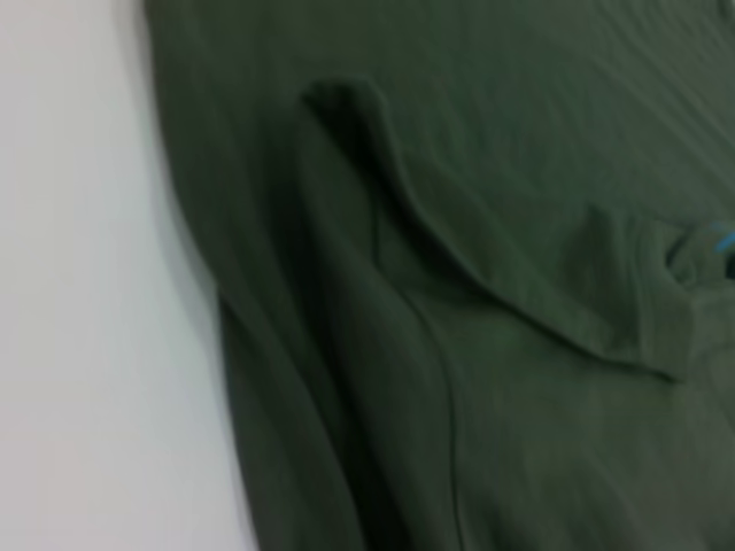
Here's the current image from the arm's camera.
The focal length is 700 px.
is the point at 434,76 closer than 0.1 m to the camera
No
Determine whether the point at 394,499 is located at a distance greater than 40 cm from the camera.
No
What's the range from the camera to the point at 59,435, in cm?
17 cm
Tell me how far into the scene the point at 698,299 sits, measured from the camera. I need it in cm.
35 cm
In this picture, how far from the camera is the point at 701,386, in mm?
316 mm
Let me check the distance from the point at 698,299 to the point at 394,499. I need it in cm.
22 cm
